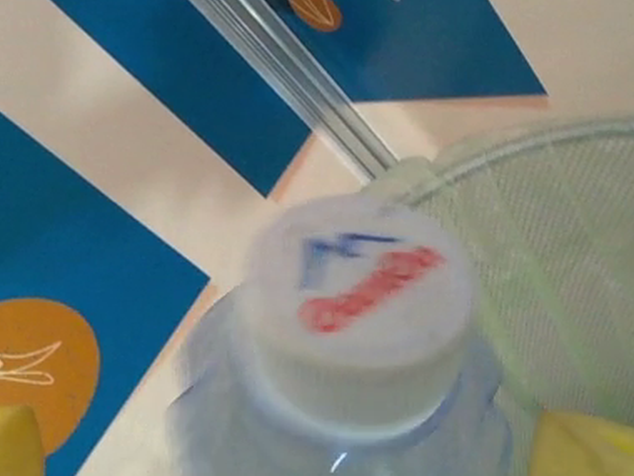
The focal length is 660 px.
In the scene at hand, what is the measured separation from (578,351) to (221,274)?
1.359ft

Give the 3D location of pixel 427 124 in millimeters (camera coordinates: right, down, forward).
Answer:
(115, -120, 692)

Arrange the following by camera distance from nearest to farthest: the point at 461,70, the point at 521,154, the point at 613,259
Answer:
1. the point at 521,154
2. the point at 613,259
3. the point at 461,70

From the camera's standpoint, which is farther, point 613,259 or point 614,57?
point 614,57

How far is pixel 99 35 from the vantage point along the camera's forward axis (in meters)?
0.593

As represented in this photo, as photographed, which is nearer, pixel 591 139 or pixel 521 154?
pixel 591 139

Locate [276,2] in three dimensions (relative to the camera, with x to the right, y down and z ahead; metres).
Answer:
(-0.041, -0.236, 0.645)

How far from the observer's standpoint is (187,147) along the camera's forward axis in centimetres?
66.5

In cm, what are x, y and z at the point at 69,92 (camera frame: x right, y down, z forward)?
(-22.9, -13.4, 58.6)

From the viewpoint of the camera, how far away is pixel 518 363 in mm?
389

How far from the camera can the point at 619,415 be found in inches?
16.93

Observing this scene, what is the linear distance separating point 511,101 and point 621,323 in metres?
0.269

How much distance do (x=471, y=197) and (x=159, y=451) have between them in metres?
0.518

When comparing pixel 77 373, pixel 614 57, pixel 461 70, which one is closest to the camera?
pixel 614 57

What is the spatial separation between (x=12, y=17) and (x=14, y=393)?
1.118ft

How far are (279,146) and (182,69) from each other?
0.466 ft

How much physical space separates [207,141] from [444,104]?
0.243 meters

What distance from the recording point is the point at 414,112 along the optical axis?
2.252ft

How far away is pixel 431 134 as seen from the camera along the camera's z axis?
2.312 ft

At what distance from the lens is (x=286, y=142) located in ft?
2.414

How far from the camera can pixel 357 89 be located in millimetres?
708

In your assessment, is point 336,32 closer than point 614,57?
No

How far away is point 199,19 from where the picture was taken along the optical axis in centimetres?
64.9
